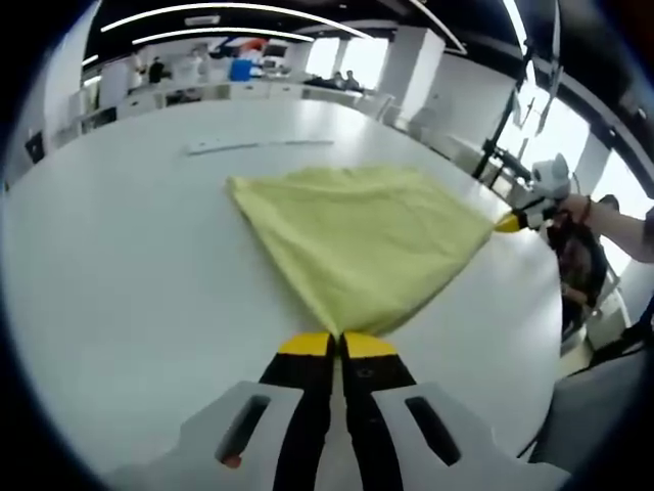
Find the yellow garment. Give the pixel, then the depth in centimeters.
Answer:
[359,240], 18.9 centimeters

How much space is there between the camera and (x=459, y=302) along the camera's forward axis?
174mm

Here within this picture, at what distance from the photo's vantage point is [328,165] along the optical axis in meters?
0.318

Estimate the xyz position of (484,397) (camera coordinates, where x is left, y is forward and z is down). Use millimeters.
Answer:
(-116, 104, 121)

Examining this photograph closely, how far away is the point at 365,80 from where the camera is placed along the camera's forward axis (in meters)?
4.298

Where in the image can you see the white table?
[123,266]

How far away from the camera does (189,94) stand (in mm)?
2675

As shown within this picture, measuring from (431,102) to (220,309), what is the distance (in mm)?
5254

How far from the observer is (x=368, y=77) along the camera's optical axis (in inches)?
165.58

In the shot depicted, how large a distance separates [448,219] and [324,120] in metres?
0.486

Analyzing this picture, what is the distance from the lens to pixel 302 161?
0.312m

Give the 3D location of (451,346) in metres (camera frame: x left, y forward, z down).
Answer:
(-0.091, 0.138, 0.082)

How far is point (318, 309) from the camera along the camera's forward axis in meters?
0.131

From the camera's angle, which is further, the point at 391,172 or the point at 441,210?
the point at 391,172

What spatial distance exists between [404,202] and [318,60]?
22.881ft

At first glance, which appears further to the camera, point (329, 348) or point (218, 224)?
point (218, 224)

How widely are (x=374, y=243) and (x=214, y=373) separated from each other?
161 millimetres

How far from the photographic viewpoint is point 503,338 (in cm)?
15.0

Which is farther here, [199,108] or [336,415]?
[199,108]
